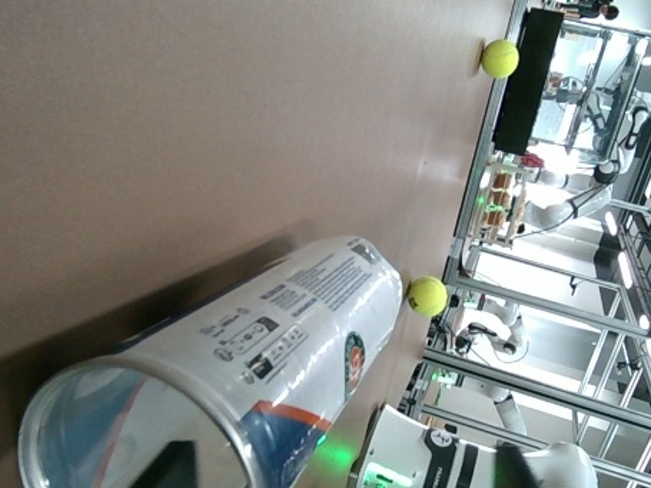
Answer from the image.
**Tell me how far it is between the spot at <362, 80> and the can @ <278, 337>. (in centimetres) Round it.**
24 centimetres

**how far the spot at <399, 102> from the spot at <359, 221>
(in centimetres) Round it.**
12 centimetres

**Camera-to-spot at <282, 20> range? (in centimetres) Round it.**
25 centimetres

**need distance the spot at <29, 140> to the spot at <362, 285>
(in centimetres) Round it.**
16 centimetres

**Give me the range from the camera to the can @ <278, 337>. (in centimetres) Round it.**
19 centimetres

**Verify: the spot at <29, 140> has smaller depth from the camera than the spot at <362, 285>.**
yes

